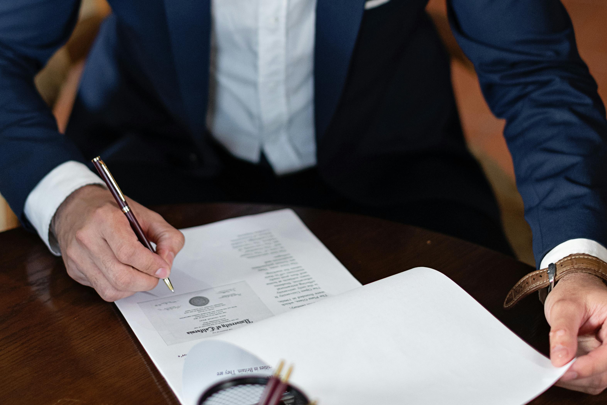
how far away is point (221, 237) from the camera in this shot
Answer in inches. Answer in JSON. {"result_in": 30.6}
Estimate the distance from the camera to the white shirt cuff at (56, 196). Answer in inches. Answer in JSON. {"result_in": 29.7}
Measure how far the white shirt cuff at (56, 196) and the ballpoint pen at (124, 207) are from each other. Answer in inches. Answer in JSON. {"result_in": 4.2}
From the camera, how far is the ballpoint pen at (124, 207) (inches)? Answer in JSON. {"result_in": 26.9}
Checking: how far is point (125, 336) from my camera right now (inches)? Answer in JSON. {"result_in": 25.2}
